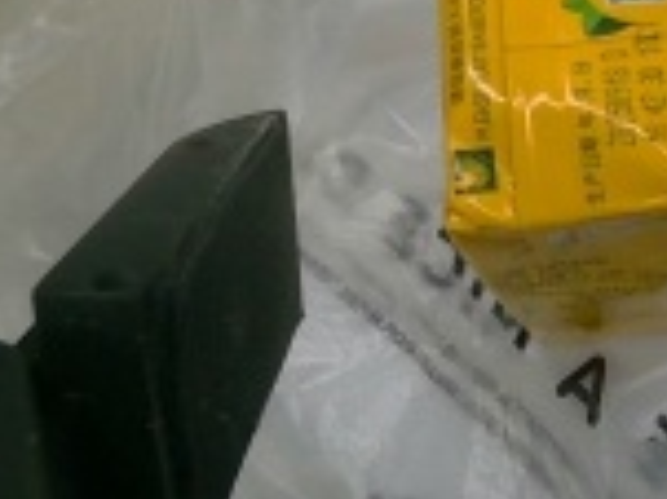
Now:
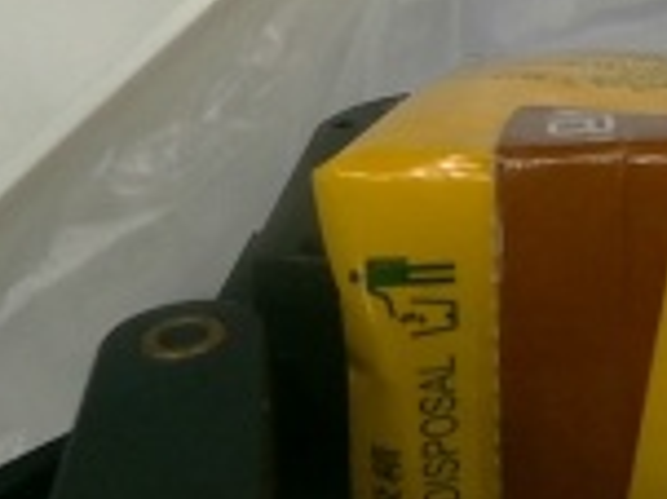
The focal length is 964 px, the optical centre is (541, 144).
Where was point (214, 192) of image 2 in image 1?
[42, 99]
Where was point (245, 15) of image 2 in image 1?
out of view
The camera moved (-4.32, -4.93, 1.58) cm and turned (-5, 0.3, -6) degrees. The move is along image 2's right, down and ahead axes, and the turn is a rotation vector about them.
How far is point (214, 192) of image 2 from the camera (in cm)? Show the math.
Match in image 1: (42, 99)
Lens distortion: small
With the camera's turn undone = (42, 99) rotated by (5, -0.3, 6) degrees = (42, -39)
Parallax in y = -39 - 192 = -231 px
Pixels from centre = -39 - 144 = -183 px
Depth = (focal length × move down - pixels from centre × move ahead) / parallax = (964 × (-4.93) - (-183) × 1.58) / (-231) = (-4752.52 - (-289.14)) / (-231) = -4463.38 / (-231) = 19.3 cm
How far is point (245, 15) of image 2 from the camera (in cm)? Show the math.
Match in image 1: out of view, so can't triangulate
Estimated depth ≈ 19.1 cm
